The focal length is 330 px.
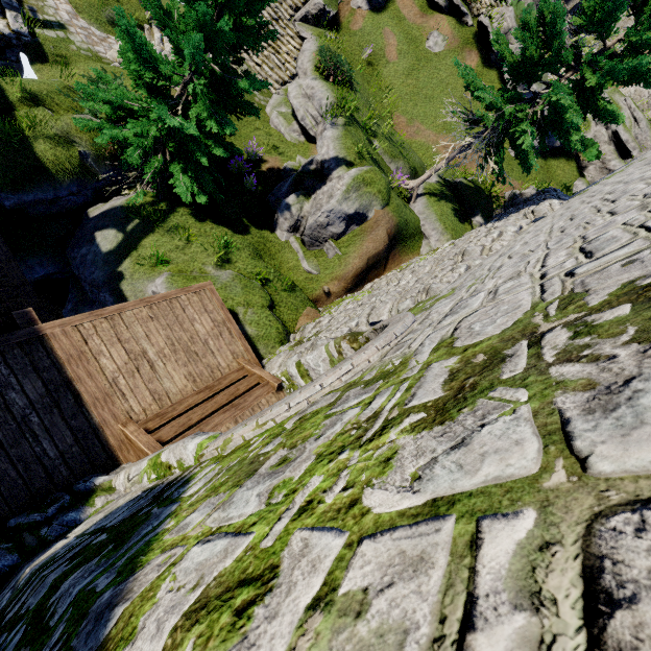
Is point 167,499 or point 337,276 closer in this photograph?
point 167,499

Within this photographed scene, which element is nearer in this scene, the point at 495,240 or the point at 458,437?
the point at 458,437

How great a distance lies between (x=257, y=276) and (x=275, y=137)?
6939 millimetres

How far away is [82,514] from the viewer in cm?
397

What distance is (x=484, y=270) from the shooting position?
517 cm

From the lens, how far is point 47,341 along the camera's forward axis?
510 centimetres

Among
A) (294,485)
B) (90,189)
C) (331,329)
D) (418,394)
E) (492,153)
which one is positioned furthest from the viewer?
(492,153)

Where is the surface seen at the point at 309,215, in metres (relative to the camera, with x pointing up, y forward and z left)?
(3.41, 10.35, 0.49)

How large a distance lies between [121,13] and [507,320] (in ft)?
31.8

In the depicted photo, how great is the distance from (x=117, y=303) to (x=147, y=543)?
28.0 ft

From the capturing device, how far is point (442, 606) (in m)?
0.53

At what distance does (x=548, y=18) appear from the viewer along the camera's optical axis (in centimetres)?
932

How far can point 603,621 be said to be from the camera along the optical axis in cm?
40

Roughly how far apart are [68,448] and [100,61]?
14536 mm

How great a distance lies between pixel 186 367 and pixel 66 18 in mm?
14765

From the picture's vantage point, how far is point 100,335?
5.63m

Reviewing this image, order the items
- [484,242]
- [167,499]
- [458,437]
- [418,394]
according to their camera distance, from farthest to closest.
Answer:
[484,242] → [167,499] → [418,394] → [458,437]

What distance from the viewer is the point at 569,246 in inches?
117

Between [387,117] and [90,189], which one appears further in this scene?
[387,117]

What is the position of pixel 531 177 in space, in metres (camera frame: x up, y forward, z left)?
(8.57, 19.35, -11.97)

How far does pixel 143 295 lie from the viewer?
890 centimetres

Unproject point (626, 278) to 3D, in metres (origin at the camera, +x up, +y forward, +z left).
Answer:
(0.21, 1.44, -1.31)

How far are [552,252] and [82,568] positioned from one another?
14.3ft
